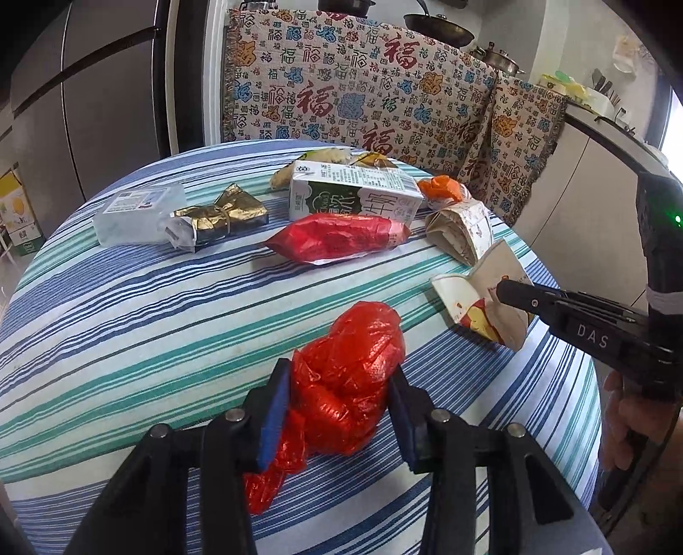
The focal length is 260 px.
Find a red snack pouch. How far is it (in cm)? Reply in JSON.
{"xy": [319, 238], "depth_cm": 18.3}
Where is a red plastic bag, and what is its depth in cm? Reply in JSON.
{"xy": [340, 372], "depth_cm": 10.2}
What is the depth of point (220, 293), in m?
0.171
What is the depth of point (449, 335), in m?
0.180
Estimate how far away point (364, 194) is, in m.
0.217
